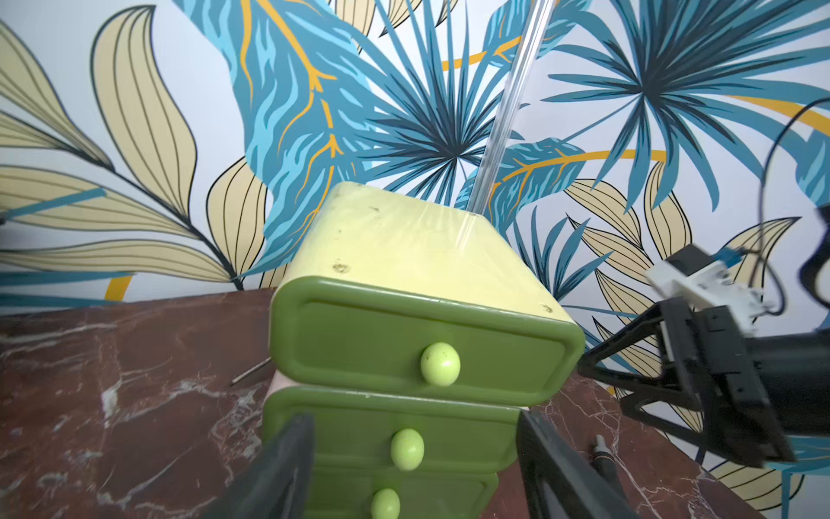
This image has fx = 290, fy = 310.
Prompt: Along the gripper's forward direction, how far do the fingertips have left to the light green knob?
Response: 2.2 inches

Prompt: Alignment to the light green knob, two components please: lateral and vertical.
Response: 0.2 inches to the left / 4.2 inches down

